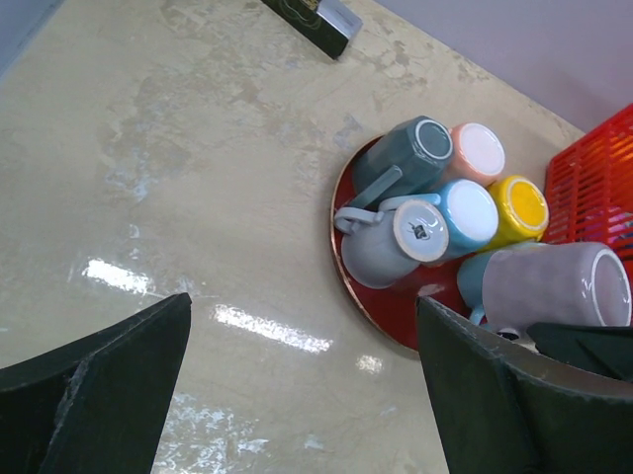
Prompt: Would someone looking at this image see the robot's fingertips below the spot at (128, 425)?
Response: No.

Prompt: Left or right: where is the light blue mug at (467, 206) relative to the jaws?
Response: The light blue mug at (467, 206)? right.

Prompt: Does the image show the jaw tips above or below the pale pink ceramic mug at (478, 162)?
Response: The jaw tips appear below the pale pink ceramic mug at (478, 162) in the image.

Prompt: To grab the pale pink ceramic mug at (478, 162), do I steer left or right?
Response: right

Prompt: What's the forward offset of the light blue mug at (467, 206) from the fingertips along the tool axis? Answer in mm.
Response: It's 230 mm.

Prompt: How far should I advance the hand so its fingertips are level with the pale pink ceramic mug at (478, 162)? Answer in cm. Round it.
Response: 29 cm along the approach axis.

